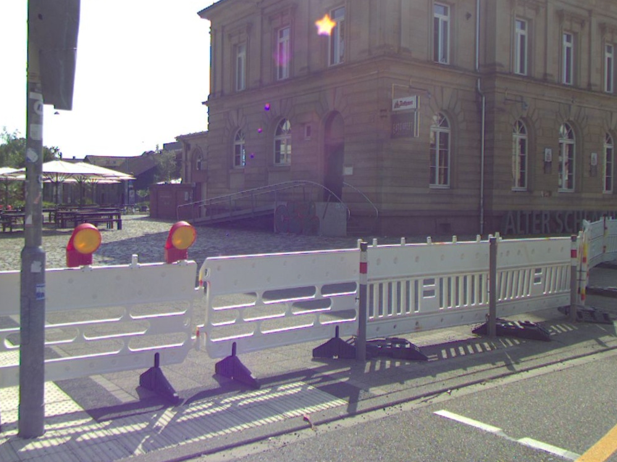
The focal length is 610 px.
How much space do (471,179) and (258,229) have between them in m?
8.20

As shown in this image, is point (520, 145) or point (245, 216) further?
point (245, 216)

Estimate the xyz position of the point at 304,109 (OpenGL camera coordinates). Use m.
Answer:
(-0.19, 4.61, -24.13)

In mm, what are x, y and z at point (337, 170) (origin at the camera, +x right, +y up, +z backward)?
(1077, 2251, -23921)

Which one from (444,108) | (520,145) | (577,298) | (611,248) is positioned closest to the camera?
(577,298)

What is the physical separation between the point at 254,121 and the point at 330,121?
4.39 metres

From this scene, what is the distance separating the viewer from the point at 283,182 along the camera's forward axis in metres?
25.4

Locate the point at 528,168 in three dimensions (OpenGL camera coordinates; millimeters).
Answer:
(8679, 2415, -25680)

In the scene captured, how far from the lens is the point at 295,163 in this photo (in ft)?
80.7

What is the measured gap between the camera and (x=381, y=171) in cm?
2099

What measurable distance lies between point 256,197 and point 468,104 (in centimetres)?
931

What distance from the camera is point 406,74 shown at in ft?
69.9

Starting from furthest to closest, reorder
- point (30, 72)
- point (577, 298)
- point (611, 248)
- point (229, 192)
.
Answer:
point (229, 192), point (611, 248), point (577, 298), point (30, 72)

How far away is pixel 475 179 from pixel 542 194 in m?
3.51

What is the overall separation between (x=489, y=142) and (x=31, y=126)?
22.1 meters

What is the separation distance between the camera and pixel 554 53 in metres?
25.9

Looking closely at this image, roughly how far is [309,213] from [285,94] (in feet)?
20.0

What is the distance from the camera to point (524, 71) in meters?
24.6

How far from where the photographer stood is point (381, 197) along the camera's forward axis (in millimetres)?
21020

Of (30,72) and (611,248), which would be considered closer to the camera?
(30,72)

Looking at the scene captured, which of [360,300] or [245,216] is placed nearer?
[360,300]

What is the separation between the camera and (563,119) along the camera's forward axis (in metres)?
26.4

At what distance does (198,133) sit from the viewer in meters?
41.4
